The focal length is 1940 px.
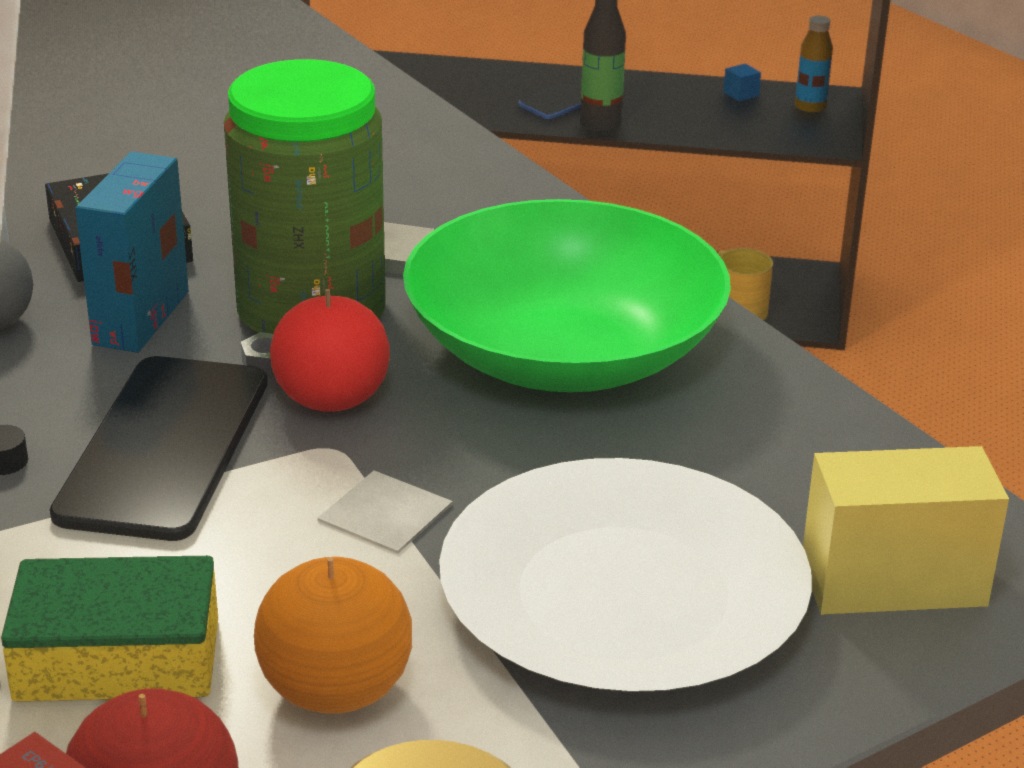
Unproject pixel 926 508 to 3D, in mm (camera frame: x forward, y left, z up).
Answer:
(907, -194, -58)

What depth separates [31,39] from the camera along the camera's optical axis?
1501mm

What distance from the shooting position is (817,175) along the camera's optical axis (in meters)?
3.37

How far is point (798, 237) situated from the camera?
3181 mm

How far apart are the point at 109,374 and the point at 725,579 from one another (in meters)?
0.38

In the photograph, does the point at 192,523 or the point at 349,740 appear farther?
the point at 192,523

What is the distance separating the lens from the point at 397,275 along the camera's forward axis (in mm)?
1204

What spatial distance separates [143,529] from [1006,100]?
9.708ft

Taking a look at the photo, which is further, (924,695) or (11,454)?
(11,454)

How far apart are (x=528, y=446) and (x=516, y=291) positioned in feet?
0.49

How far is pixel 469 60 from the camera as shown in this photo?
9.800 feet

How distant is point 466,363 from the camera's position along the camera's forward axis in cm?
108.1

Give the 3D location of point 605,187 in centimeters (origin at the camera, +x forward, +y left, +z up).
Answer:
(331.9, -16.0, 33.6)

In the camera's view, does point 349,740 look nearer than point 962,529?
Yes

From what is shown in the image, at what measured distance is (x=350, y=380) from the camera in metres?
1.04

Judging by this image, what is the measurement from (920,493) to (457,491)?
9.60 inches

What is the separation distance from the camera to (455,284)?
115.3 centimetres

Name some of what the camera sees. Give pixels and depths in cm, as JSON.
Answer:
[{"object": "phone", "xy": [160, 449], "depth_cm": 102.8}, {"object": "jar", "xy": [304, 188], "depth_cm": 107.1}]
